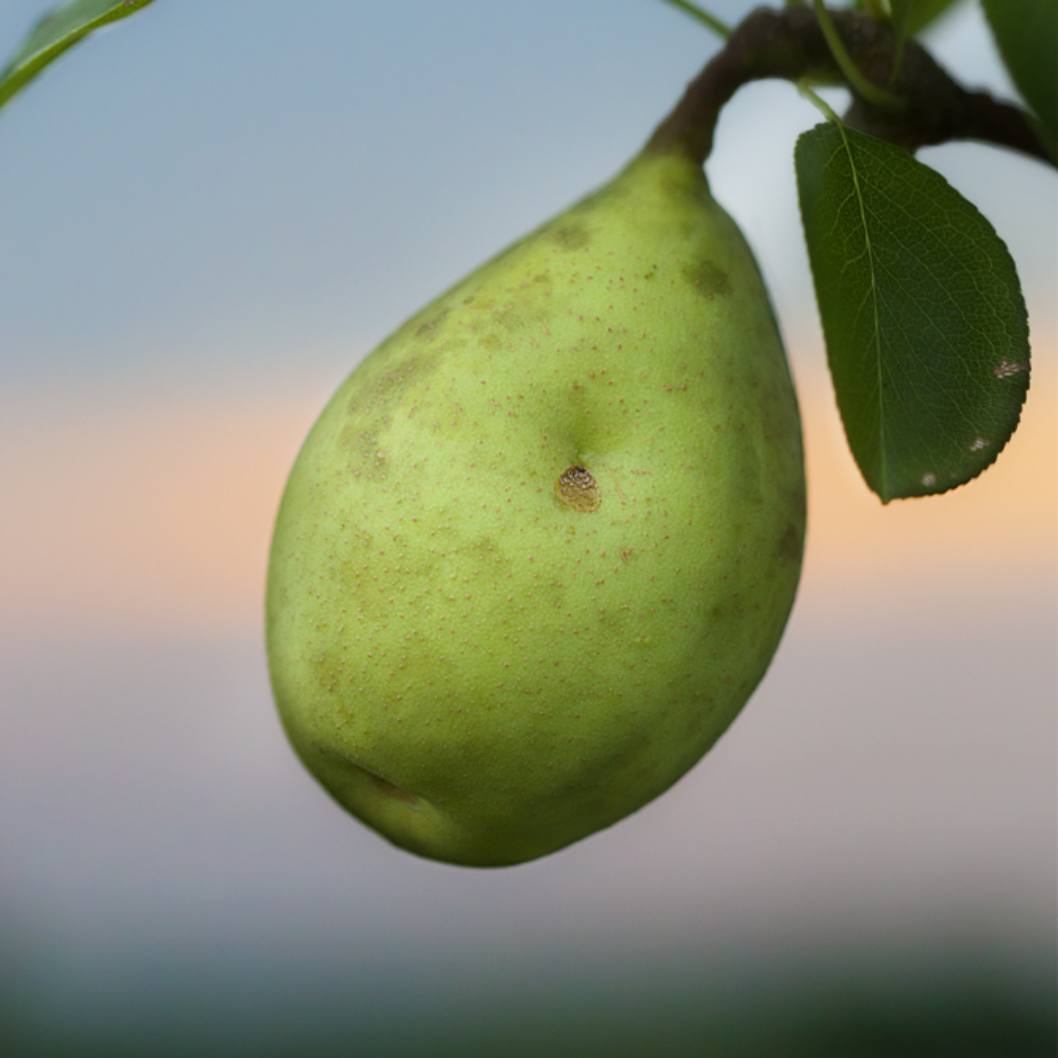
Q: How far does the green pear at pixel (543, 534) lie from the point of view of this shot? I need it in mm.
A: I'd estimate 292 mm.
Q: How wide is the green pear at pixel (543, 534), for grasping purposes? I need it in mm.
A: Approximately 57 mm.
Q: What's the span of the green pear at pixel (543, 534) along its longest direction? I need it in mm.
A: That's around 83 mm.
